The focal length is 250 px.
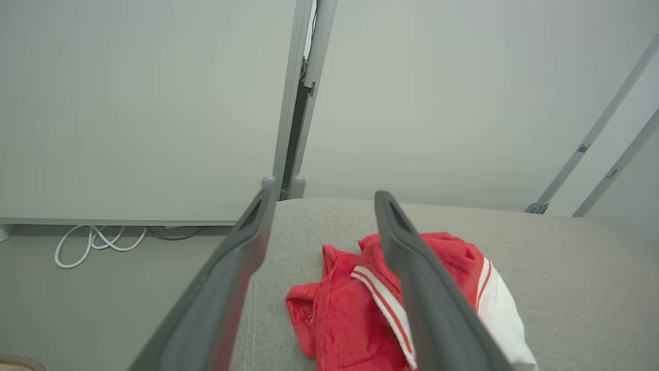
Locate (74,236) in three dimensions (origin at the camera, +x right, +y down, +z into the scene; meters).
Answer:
(-0.687, 0.143, 0.652)

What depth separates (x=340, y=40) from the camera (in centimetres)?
53.7

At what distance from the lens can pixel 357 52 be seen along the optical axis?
55.9cm

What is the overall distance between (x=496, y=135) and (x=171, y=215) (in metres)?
0.99

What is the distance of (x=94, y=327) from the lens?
49.1 centimetres

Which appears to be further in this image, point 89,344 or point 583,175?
point 583,175

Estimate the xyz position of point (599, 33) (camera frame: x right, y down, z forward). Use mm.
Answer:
(757, -418, 646)

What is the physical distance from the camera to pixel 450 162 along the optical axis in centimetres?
80.4

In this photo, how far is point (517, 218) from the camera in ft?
1.75

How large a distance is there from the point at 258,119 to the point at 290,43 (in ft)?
0.59

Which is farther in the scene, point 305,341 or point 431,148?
point 431,148

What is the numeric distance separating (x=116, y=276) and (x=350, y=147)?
671mm

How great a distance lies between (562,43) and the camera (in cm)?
64.3

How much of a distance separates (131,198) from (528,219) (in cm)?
93.4

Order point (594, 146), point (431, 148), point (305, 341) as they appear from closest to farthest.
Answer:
point (305, 341) < point (431, 148) < point (594, 146)

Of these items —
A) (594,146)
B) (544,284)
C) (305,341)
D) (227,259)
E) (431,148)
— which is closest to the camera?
(227,259)

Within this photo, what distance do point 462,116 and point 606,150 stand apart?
0.63 metres

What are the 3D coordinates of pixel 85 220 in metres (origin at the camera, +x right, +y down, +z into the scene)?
(-0.619, 0.095, 0.618)

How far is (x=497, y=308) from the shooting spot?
0.778 ft

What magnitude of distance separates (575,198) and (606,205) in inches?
3.91

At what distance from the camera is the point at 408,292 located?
2.87 inches

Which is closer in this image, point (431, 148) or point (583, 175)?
point (431, 148)

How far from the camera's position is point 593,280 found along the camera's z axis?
378 millimetres
